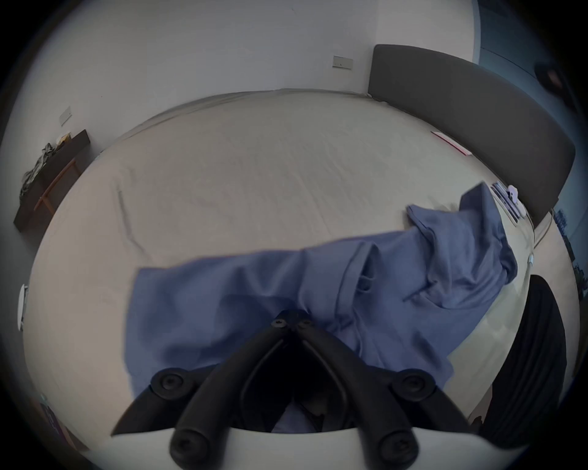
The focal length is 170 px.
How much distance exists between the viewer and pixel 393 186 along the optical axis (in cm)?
23.9

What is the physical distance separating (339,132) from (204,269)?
1.344 ft

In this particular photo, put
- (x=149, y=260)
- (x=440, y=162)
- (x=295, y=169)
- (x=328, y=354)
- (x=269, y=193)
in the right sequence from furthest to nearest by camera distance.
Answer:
1. (x=440, y=162)
2. (x=295, y=169)
3. (x=269, y=193)
4. (x=149, y=260)
5. (x=328, y=354)

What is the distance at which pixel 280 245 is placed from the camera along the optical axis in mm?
167

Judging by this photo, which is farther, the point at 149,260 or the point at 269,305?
the point at 149,260

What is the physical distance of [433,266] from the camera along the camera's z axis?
0.144 metres

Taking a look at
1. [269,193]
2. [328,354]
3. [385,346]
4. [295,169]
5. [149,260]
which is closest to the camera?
[328,354]

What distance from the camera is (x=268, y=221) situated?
0.612 ft

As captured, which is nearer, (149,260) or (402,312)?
(402,312)

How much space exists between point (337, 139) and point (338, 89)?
1174 millimetres

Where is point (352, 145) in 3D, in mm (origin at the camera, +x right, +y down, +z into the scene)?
(122, -190, 321)

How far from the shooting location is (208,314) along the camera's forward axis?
11.1 cm

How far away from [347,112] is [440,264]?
61.7 cm

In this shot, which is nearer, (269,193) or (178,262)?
(178,262)

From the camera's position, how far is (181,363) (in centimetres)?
9.5

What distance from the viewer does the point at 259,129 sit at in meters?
0.364

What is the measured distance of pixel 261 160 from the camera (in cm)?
26.7

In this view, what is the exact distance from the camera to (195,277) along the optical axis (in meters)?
0.132

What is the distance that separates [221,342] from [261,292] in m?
0.050

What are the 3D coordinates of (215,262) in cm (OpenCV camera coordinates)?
(-6.9, 2.4, 14.1)

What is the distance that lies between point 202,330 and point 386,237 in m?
0.188

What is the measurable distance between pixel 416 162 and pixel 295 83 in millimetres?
1122

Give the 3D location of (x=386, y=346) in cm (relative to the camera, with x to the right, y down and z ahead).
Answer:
(7.5, 9.1, 11.1)
